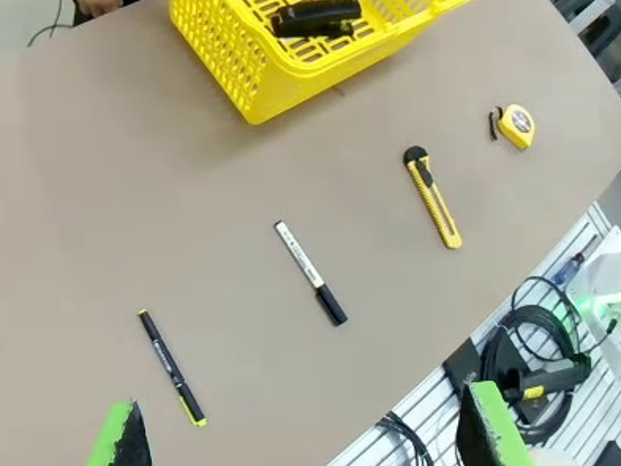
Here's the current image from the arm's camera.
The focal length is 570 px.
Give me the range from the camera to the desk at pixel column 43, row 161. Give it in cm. approximately 57.8 cm
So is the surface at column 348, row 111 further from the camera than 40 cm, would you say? yes
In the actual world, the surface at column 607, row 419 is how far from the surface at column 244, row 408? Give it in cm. approximately 74.8 cm
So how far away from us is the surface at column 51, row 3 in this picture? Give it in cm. approximately 162.5 cm
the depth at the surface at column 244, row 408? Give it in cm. approximately 58.1 cm
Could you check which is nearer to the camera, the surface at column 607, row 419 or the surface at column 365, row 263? the surface at column 365, row 263
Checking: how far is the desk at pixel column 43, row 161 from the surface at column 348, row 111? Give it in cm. approximately 38.7 cm
